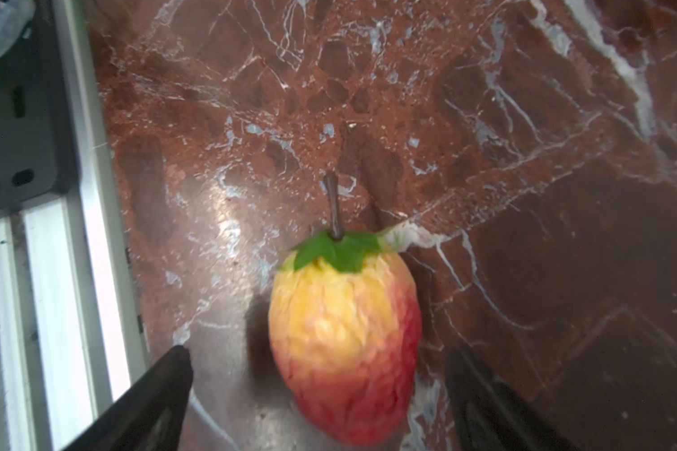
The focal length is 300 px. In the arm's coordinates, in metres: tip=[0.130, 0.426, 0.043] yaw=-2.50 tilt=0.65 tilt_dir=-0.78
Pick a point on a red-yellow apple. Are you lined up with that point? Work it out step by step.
Red-yellow apple: at (345, 335)
Going straight down, the gripper lands at: (311, 359)
Error right in the image ≈ 0.011 m
Error up in the image ≈ 0.011 m
Image right, in the arm's axes = (cos(yaw), sin(yaw)) = (cos(-2.50), sin(-2.50)) = (-0.801, -0.598)
Image up, in the arm's axes = (-sin(yaw), cos(yaw)) = (0.598, -0.801)
Move = error right × image right + error up × image up = 0.011 × (-0.801, -0.598) + 0.011 × (0.598, -0.801) = (-0.002, -0.015) m
Goal = tip + move = (0.130, 0.426) + (-0.002, -0.015) = (0.128, 0.411) m
Length of the move = √((-0.002)² + (-0.015)²) = 0.015 m
Lined up (within 0.02 m)? 0.015 < 0.02, so yes
